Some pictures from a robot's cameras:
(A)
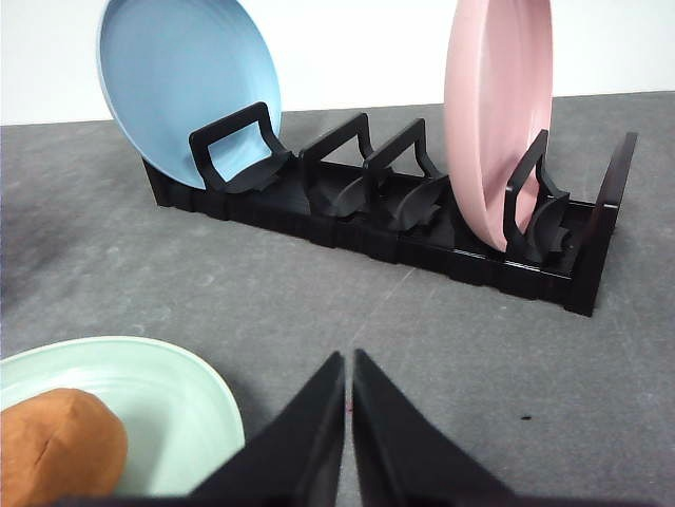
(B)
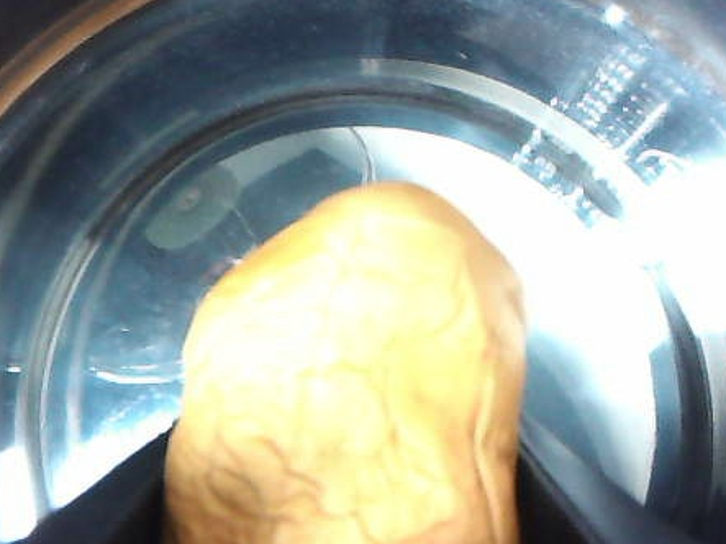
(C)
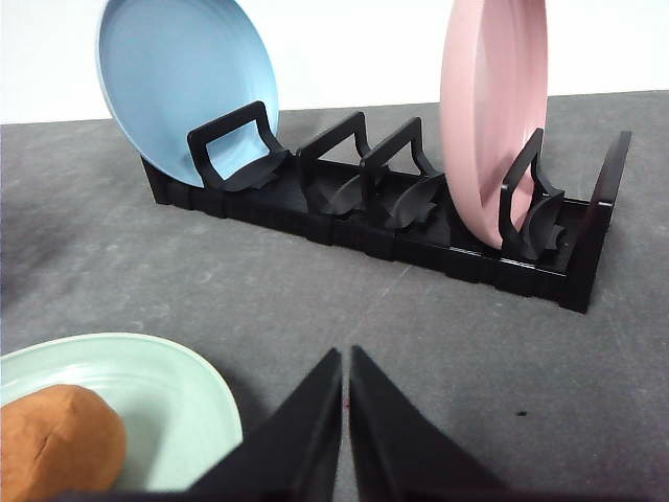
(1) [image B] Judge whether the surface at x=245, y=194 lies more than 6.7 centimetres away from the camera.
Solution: yes
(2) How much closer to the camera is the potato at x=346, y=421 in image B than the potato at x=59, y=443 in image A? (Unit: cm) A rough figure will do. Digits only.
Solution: 10
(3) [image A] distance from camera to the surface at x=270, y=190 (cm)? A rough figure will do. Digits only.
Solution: 47
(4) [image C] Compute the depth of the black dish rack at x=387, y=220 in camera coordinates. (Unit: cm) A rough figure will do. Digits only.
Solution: 36
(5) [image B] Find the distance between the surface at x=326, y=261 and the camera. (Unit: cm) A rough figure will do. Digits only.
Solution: 9
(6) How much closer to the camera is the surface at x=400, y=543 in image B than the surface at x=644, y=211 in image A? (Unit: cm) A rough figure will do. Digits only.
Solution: 32
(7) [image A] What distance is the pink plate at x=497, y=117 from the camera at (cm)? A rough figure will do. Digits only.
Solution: 36
